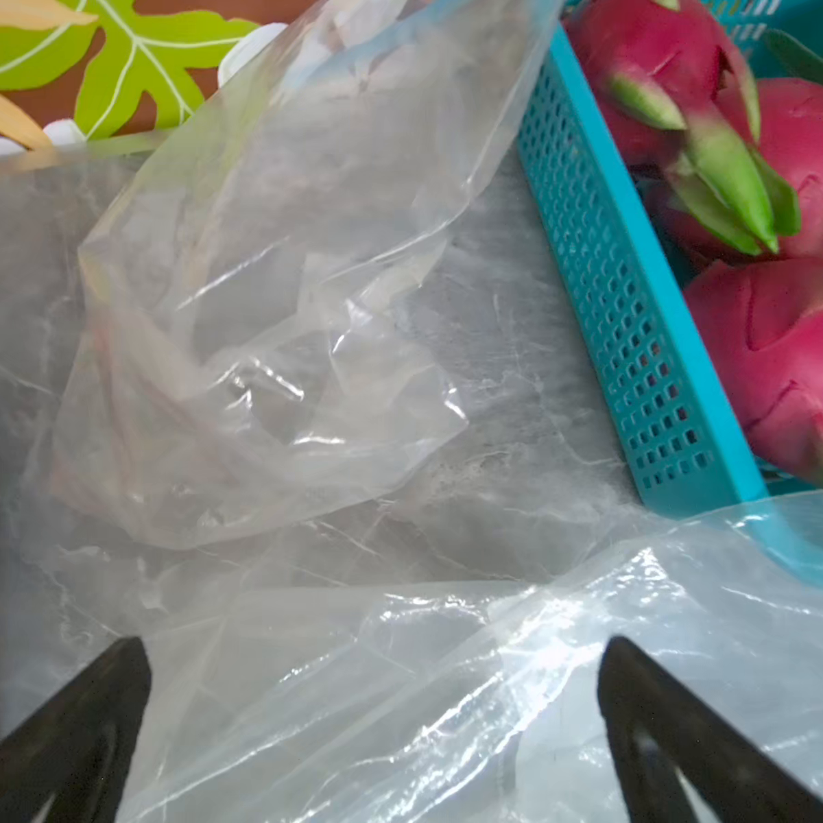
Robot self-check: advance 190 millimeters in gripper direction; still short of the dragon fruit near (790, 318)? Nope.
How far is the dragon fruit near (790, 318) displaced vertically from the end effector's aim, in the end effector frame? Use millimeters. Just the number. Count up as positive. +29
For alignment with the dragon fruit near (790, 318), is a left correction of the hand required? Nope.
